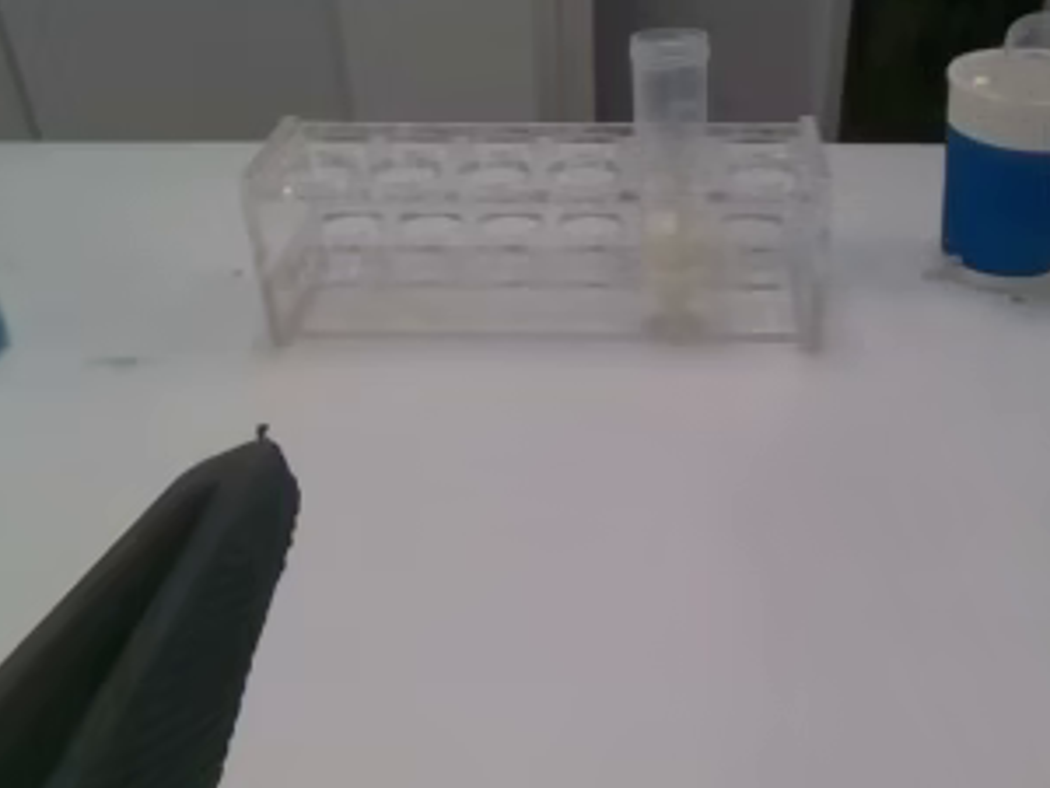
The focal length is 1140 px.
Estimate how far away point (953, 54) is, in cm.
254.4
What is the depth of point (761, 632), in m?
0.35
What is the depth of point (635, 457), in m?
0.43
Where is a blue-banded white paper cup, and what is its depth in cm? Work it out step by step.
Pixel: (1041, 96)
Edges: (1029, 273), (1042, 15)
Size in the image = √((1042 - 1029)² + (273 - 15)²) = 258 px
True size ≈ 11.3 cm
Depth = focal length · true size / size in the image = 1140 · 11.3 / 258 = 49.9 cm
